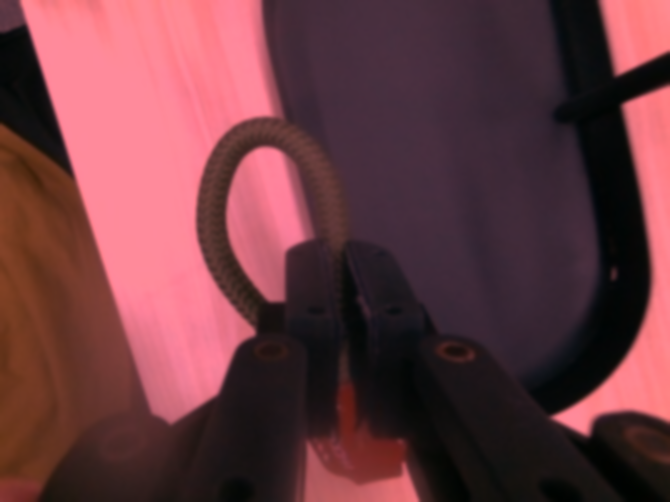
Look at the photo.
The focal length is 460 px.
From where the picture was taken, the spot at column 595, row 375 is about 24.0 cm away.
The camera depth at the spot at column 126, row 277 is 26.2 cm.
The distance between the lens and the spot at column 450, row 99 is 25.2 cm.
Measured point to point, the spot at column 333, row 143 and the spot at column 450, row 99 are 6.7 cm apart.
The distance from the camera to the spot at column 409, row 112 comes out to 25.3 cm.
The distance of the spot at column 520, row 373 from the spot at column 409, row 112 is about 15.9 cm.
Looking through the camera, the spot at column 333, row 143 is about 25.4 cm away.
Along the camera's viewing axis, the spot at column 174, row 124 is 25.4 cm out.
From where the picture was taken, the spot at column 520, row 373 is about 26.6 cm away.
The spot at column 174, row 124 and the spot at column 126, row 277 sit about 9.5 cm from each other.
